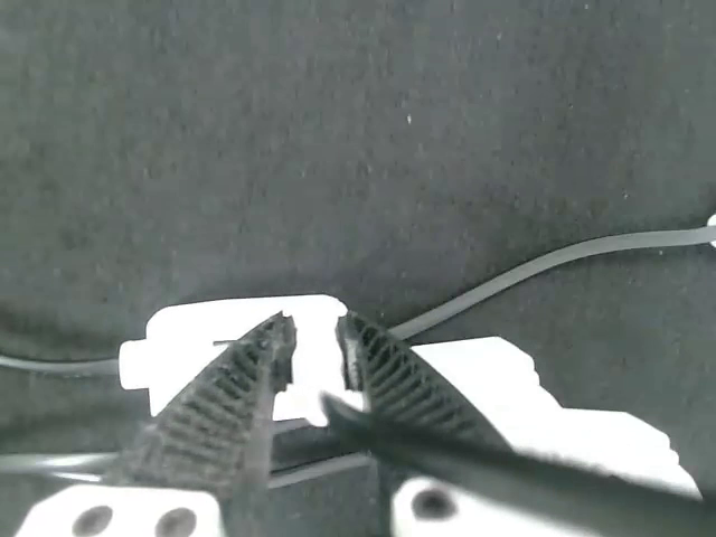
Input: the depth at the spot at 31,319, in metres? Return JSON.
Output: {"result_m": 0.133}
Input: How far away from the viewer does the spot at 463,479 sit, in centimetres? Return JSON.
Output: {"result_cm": 8.2}
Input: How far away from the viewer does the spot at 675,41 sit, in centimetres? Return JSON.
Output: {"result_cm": 16.2}
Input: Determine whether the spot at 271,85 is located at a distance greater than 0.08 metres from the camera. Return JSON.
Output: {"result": true}
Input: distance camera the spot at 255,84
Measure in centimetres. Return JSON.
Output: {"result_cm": 13.7}
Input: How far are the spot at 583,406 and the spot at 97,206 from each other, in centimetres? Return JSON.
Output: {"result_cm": 16.3}
